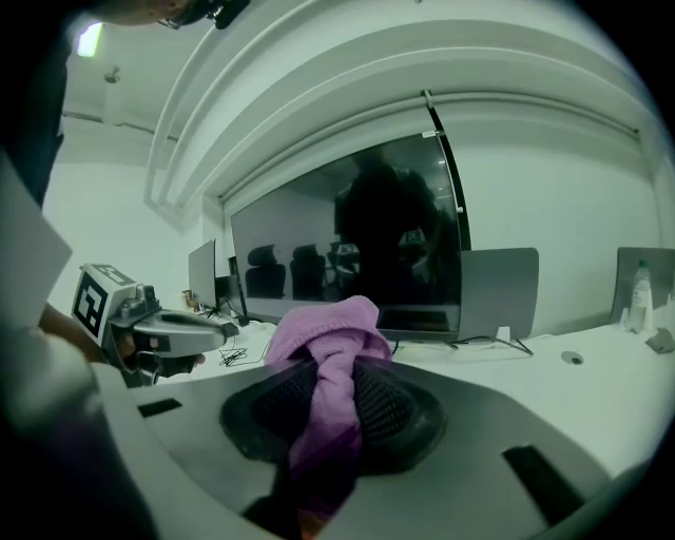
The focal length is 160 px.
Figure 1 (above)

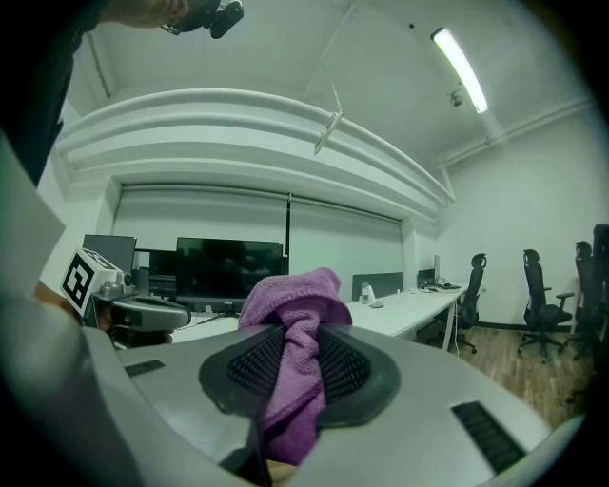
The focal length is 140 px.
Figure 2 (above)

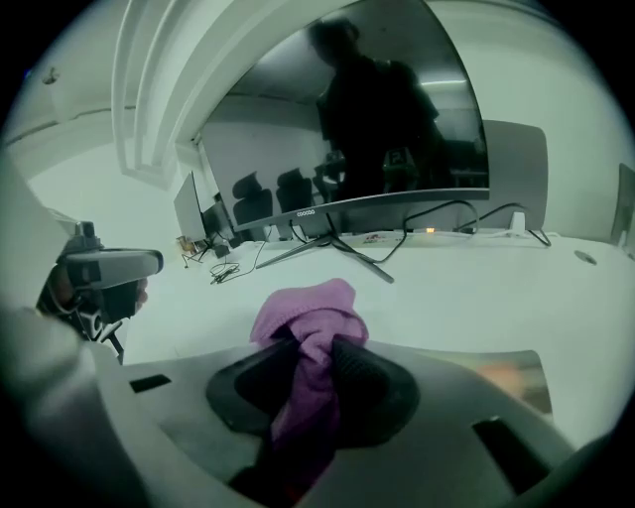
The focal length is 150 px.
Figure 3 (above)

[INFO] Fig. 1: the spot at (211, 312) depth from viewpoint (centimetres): 89
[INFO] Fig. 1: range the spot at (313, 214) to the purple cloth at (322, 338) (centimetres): 28
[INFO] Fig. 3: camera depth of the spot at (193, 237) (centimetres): 80
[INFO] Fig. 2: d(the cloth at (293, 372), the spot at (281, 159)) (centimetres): 135
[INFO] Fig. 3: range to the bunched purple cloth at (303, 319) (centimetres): 9
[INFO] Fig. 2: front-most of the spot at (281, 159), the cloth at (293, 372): cloth at (293, 372)
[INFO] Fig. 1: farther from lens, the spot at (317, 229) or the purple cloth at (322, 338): spot at (317, 229)
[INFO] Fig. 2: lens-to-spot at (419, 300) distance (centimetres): 106
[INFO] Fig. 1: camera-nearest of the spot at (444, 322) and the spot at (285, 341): spot at (285, 341)
